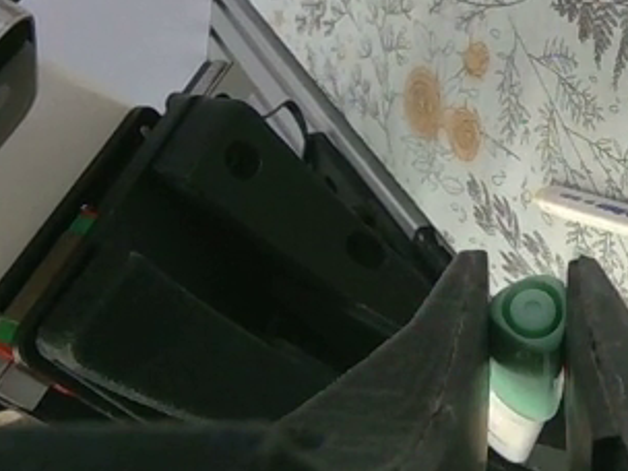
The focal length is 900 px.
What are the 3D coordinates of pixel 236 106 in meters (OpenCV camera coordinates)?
(-0.014, -0.026, 0.185)

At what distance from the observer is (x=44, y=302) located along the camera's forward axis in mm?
176

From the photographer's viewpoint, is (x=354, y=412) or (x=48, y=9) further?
(x=48, y=9)

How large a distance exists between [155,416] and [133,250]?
33 millimetres

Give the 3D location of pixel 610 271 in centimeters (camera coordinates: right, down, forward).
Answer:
(12.4, 1.6, 36.4)

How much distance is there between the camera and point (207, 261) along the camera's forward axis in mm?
192

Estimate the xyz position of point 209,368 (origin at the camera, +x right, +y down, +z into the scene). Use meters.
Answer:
(-0.018, 0.024, 0.179)

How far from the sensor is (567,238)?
38.5cm

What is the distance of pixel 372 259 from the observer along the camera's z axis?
19.8 centimetres

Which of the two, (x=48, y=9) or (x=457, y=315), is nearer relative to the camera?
(x=457, y=315)

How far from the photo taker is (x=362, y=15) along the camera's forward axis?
527 mm

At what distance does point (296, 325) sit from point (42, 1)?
1.817 ft

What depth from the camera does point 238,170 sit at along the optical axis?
18.9 cm

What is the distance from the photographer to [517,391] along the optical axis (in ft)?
0.444

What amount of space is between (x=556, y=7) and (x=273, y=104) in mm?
319

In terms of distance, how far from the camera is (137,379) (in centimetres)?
17.3

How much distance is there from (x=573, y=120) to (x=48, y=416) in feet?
0.828

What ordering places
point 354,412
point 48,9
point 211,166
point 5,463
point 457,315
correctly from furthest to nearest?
point 48,9
point 211,166
point 457,315
point 354,412
point 5,463

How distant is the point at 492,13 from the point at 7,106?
0.953 ft

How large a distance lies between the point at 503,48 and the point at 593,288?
1.015 ft

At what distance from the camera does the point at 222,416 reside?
179 mm

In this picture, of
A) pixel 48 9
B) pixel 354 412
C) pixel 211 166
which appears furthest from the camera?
pixel 48 9
